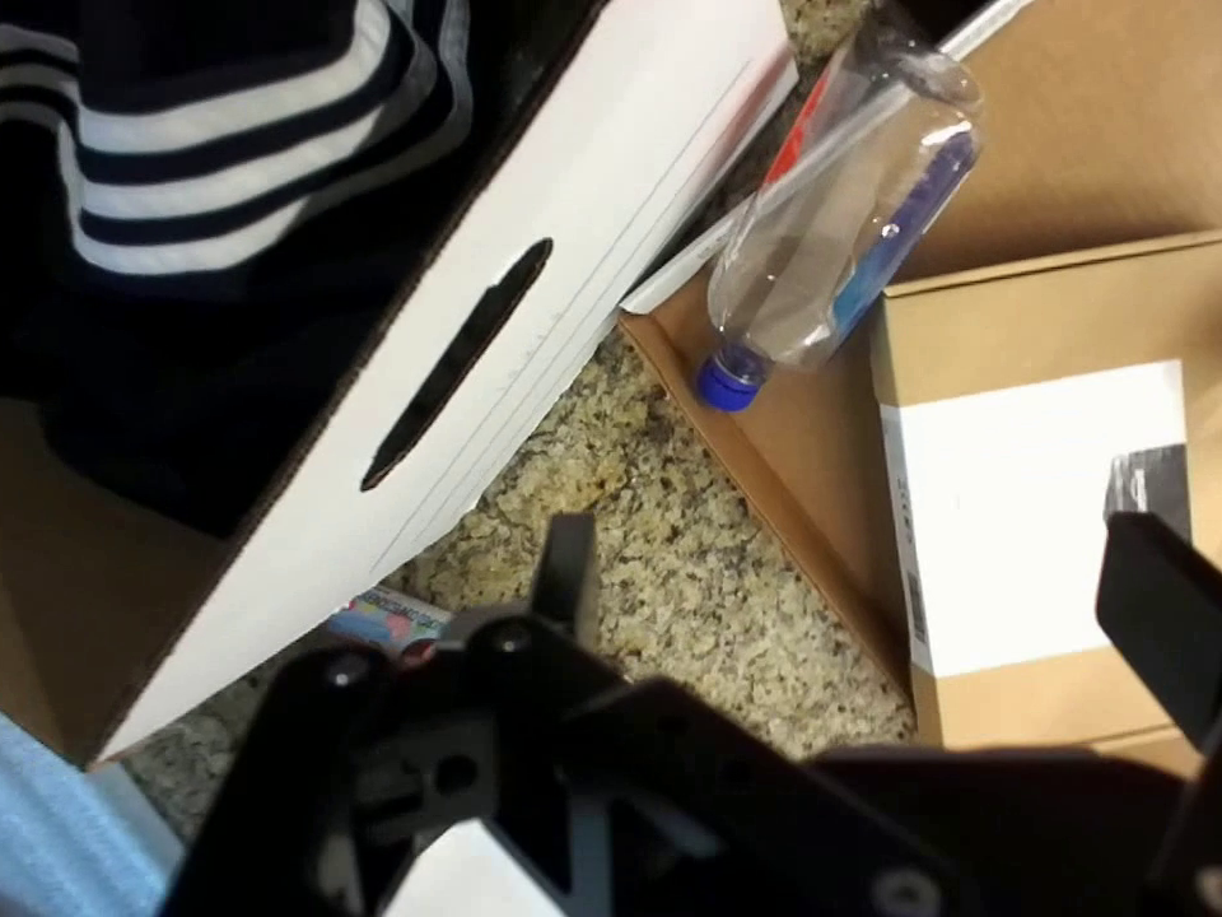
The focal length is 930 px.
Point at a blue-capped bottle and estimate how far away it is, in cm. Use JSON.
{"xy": [801, 274], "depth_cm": 38.8}
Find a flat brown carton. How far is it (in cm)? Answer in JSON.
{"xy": [1044, 311], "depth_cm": 40.0}
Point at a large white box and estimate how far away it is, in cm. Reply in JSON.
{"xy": [625, 167], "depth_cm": 29.6}
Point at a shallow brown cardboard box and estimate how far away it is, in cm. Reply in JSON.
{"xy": [1209, 116], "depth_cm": 41.3}
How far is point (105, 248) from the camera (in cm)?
26.1
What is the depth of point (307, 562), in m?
0.314
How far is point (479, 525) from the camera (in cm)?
52.4
